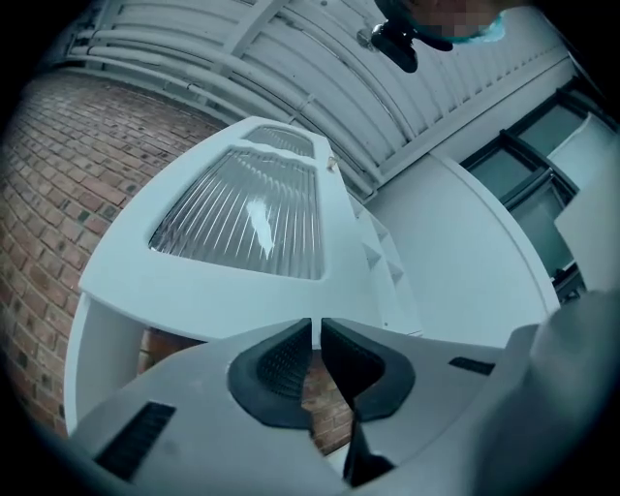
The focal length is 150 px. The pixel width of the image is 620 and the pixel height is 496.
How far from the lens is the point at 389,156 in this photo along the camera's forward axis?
1432 millimetres

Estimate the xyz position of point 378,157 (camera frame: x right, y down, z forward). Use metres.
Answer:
(0.768, -1.037, 1.450)

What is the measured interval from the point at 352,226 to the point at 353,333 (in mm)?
153

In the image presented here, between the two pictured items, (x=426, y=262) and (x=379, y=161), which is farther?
(x=379, y=161)

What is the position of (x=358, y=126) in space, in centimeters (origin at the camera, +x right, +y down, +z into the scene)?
(47.4, -121.8, 118.9)

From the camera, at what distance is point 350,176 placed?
1.239 metres

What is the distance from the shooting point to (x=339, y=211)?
0.210m

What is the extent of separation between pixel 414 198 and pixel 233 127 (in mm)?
1487

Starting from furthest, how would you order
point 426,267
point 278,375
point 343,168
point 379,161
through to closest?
1. point 379,161
2. point 343,168
3. point 426,267
4. point 278,375

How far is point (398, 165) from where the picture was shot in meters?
1.317

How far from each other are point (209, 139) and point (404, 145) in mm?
1921

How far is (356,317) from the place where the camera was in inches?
5.33

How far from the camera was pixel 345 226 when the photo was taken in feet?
0.645

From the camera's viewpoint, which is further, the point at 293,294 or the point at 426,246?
the point at 426,246

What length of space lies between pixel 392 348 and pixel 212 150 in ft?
1.060

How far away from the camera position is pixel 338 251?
16.4 cm

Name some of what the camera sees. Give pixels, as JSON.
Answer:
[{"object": "door", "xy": [243, 214]}]

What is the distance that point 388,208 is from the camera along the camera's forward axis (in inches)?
54.55
